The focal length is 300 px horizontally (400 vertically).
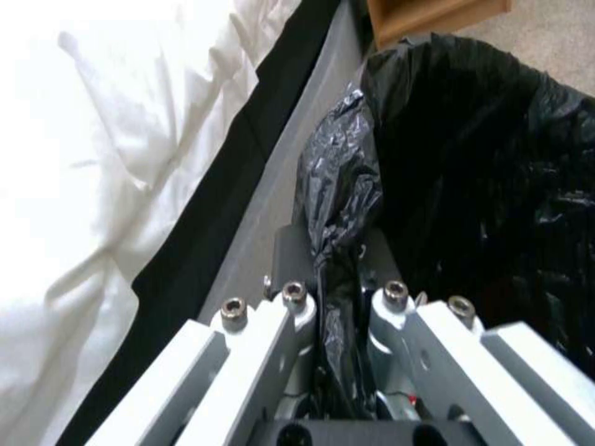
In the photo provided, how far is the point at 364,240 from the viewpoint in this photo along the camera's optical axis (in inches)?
4.50

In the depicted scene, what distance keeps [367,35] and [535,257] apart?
3.716ft

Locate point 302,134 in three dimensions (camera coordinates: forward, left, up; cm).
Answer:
(65.4, -1.3, 14.2)

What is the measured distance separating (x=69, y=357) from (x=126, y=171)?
135 mm

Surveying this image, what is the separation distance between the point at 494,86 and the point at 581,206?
7.4 cm

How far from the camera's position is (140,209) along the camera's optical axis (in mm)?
317

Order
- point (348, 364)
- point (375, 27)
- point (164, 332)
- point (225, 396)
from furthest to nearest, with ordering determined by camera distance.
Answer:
point (375, 27)
point (164, 332)
point (348, 364)
point (225, 396)

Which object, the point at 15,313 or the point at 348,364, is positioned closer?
the point at 348,364

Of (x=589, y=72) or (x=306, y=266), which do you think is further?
(x=589, y=72)

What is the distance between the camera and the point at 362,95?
0.418ft

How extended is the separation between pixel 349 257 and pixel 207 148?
334 mm

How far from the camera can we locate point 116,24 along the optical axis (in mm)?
302

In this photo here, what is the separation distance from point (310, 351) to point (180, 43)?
0.351m

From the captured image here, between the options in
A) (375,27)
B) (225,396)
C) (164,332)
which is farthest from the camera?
(375,27)

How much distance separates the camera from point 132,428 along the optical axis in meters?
0.061

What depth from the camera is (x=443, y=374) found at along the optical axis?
73mm

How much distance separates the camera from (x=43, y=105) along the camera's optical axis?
239 millimetres

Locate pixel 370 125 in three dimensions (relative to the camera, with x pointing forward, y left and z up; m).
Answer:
(0.118, -0.029, 0.028)

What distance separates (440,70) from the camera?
152 millimetres

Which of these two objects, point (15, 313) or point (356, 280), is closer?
point (356, 280)

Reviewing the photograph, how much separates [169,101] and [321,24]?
2.118 feet

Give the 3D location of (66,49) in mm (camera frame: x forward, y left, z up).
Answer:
(261, 200, 112)

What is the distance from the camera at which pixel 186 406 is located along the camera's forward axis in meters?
0.072
